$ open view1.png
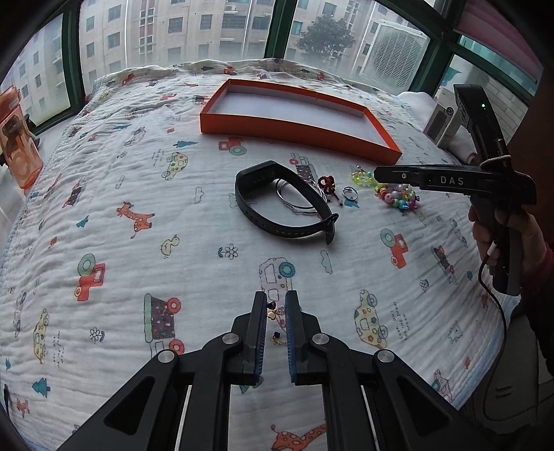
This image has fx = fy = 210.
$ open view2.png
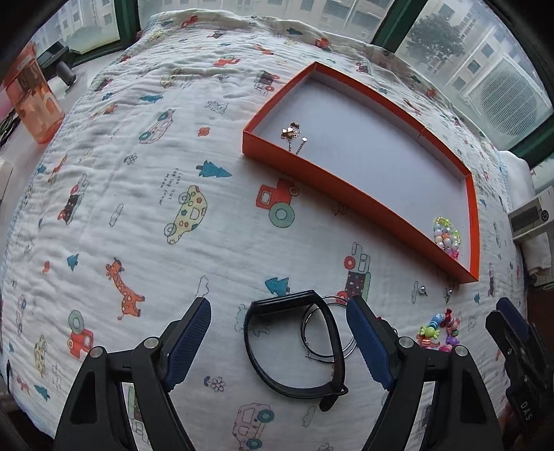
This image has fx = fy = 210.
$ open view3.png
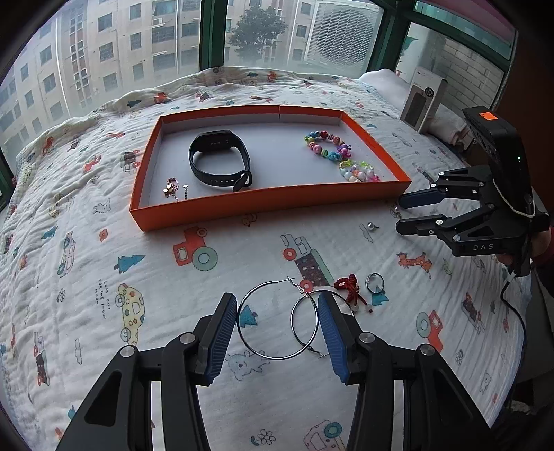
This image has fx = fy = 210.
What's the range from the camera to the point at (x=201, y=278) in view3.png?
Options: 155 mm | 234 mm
155 mm
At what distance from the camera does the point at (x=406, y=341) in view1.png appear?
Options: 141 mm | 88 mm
141 mm
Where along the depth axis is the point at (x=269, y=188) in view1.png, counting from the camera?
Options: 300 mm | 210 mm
210 mm
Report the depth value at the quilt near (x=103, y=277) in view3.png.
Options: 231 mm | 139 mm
139 mm
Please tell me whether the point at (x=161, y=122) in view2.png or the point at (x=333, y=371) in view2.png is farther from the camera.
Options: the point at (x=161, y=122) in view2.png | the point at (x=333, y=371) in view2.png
the point at (x=161, y=122) in view2.png
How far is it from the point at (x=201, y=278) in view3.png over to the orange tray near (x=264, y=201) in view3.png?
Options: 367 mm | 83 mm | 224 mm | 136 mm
83 mm
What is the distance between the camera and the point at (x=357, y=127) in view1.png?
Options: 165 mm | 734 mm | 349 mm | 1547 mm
349 mm
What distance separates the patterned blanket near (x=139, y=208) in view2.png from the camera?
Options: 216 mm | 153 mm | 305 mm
153 mm
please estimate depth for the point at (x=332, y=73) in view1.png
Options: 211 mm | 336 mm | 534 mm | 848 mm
534 mm
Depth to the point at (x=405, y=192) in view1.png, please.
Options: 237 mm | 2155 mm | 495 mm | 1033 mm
237 mm
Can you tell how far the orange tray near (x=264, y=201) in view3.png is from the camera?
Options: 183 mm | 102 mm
183 mm
